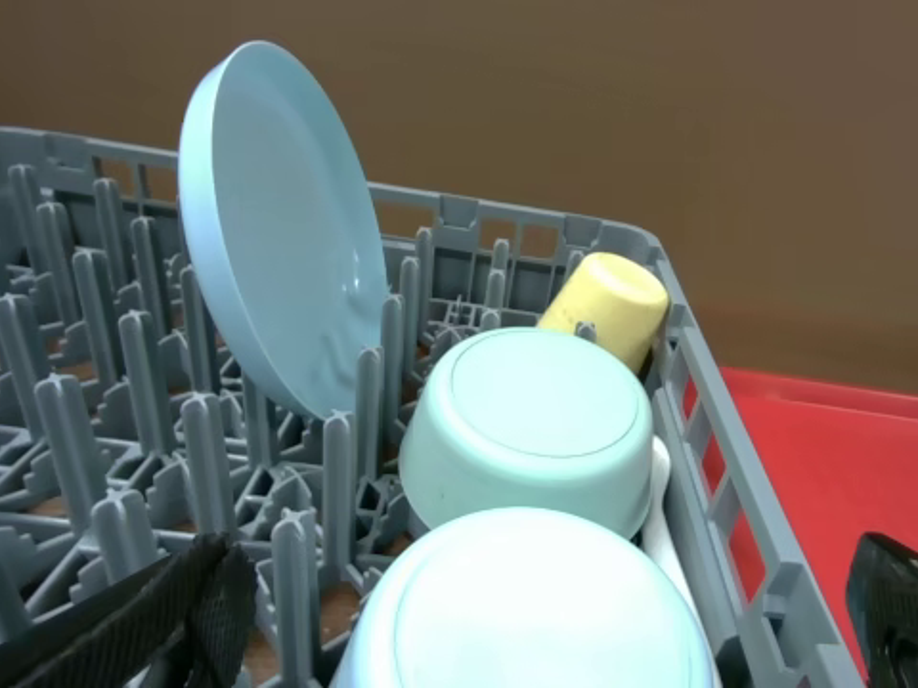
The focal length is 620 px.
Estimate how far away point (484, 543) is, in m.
0.19
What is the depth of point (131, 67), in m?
0.53
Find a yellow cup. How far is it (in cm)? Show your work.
Pixel: (612, 297)
Opposite edges: (564, 284), (658, 327)
Size in pixels = √((658 - 564)² + (327 - 284)²) = 103 px
Actual size ≈ 5.9 cm
Distance from the camera = focal length × actual size / size in pixels = 620 × 5.9 / 103 = 35.5 cm
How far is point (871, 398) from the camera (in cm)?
47.7
